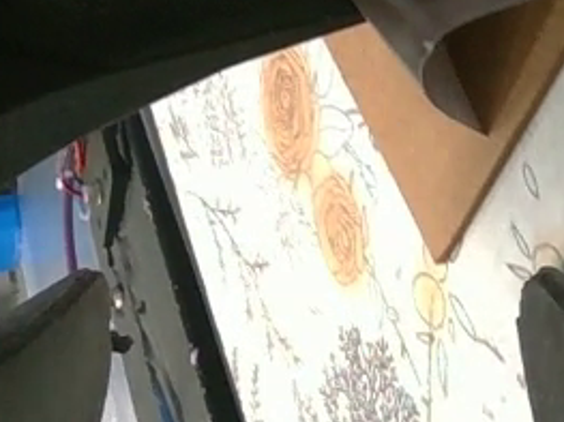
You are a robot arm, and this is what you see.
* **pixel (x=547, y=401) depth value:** 12.8 centimetres
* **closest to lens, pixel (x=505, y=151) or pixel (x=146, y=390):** pixel (x=505, y=151)
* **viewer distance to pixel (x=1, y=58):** 13.7 centimetres
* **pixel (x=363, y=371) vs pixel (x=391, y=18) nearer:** pixel (x=391, y=18)
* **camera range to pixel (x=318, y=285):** 24.3 centimetres
